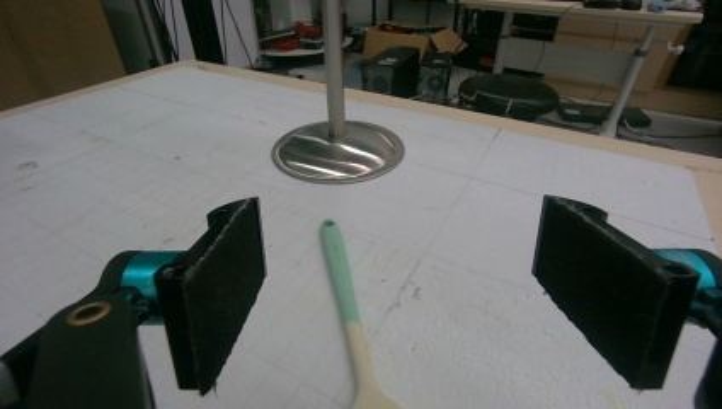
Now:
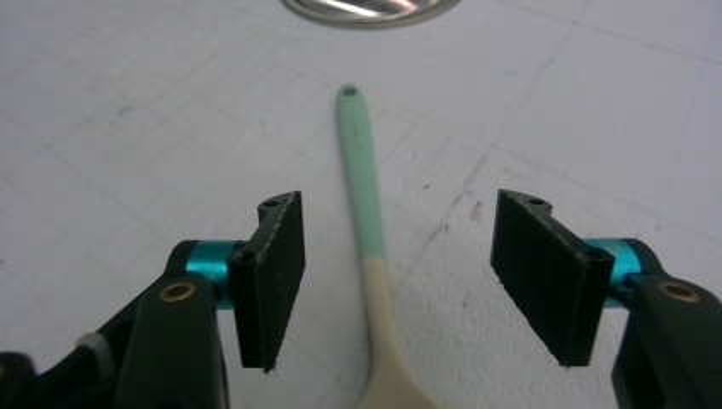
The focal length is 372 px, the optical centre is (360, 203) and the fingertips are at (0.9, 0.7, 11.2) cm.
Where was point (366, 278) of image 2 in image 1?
[349, 337]
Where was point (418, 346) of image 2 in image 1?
[386, 376]
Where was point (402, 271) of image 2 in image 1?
[372, 332]
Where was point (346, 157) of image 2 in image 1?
[329, 265]
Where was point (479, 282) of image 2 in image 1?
[421, 334]
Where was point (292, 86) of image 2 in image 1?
[289, 221]
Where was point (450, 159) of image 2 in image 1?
[397, 262]
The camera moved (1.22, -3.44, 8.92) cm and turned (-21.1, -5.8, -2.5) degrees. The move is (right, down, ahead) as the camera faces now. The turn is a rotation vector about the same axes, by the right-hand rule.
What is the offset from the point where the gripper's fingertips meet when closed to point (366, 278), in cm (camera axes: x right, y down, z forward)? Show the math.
Same point in image 1: (349, 337)
Lens distortion: small
Without the rotation = (349, 337) rotated by (21.1, 5.8, 2.5) degrees = (384, 195)
Shift in y = 195 - 278 = -83 px
Pixels from centre = 195 - 203 = -8 px
Depth = (focal length · move down - pixels from centre · move ahead) / shift = (372 · (-3.44) - (-8) · 8.92) / (-83) = (-1279.68 - (-71.36)) / (-83) = -1208.32 / (-83) = 14.6 cm
Right of the camera = (x - centre x) · depth / focal length = (366 - 360) · 14.6 / 372 = 0.2 cm
Down from the camera = (y - centre y) · depth / focal length = (278 - 203) · 14.6 / 372 = 2.9 cm
From the fingertips = (right, down, depth) - fingertips = (0.2, 2.9, 14.6) - (0.9, 0.7, 11.2) = (-0.7, 2.2, 3.4) cm
Would closing now pinch that exact spot? no
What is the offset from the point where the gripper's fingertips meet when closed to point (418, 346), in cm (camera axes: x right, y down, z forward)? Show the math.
Same point in image 1: (386, 376)
Lens distortion: small
Without the rotation = (386, 376) rotated by (21.1, 5.8, 2.5) degrees = (416, 231)
Shift in y = 231 - 346 = -115 px
Pixels from centre = 231 - 203 = 28 px
Depth = (focal length · move down - pixels from centre · move ahead) / shift = (372 · (-3.44) - 28 · 8.92) / (-115) = (-1279.68 - 249.76) / (-115) = -1529.44 / (-115) = 13.3 cm
Right of the camera = (x - centre x) · depth / focal length = (418 - 360) · 13.3 / 372 = 2.1 cm
Down from the camera = (y - centre y) · depth / focal length = (346 - 203) · 13.3 / 372 = 5.1 cm
From the fingertips = (right, down, depth) - fingertips = (2.1, 5.1, 13.3) - (0.9, 0.7, 11.2) = (1.2, 4.4, 2.1) cm
Would closing now pinch that exact spot? no
